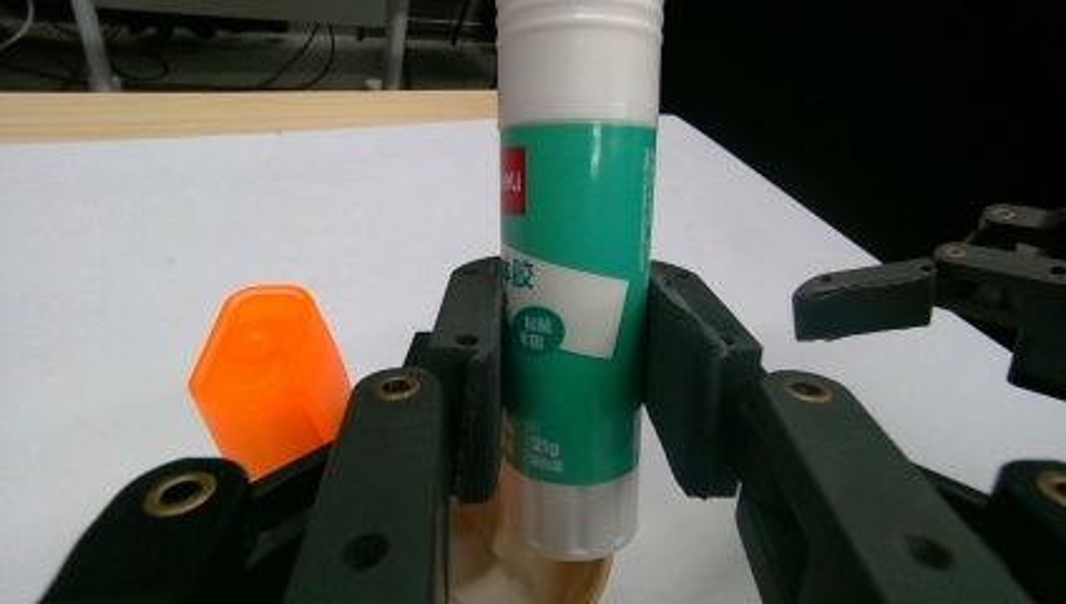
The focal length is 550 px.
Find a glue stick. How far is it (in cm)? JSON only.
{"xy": [579, 44], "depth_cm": 8.2}
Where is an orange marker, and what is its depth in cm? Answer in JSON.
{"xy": [267, 381], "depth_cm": 7.2}
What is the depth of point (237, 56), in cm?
170.3
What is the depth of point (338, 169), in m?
0.339
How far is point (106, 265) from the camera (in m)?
0.240
